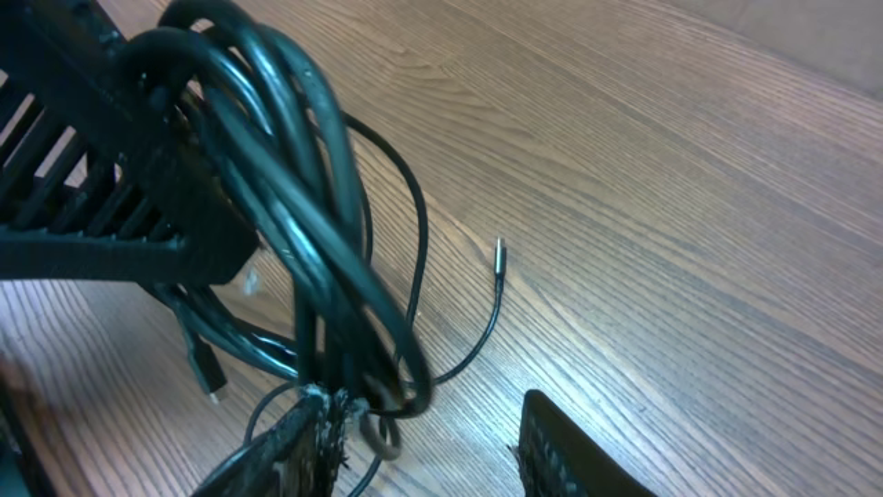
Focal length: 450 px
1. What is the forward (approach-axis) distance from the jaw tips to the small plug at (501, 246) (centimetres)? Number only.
28.1
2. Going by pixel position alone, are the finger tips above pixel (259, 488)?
yes
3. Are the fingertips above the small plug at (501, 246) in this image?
no
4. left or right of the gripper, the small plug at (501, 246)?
right
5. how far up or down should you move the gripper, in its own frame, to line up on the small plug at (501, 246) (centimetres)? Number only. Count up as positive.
-9.0
